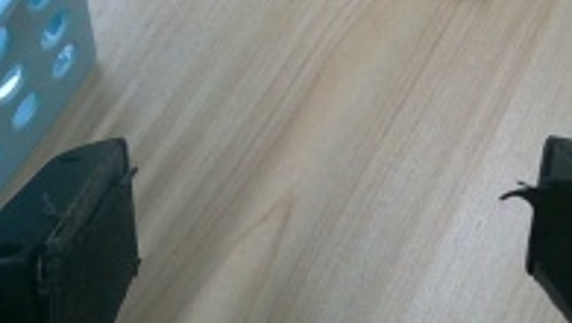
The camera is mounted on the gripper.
### What distance is the spot at x=503, y=133 from the camera at?
a) 11.9 cm
b) 18.7 cm
b

### What's the distance to the spot at x=288, y=168 from the camera position?
a) 10.5 cm
b) 17.4 cm
b

### What's the distance from my viewpoint to the spot at x=462, y=10?
a) 38.7 cm
b) 75.5 cm
c) 19.8 cm
c

### How far from the camera would you say the spot at x=330, y=124 is?
a) 18.0 cm
b) 56.7 cm
c) 32.0 cm
a

### Depth of the spot at x=230, y=251 from the viewer?
a) 63.5 cm
b) 32.4 cm
c) 16.5 cm
c

### What is the Euclidean distance between the spot at x=230, y=251 and the spot at x=309, y=157?
a) 3.4 cm
b) 2.4 cm
a

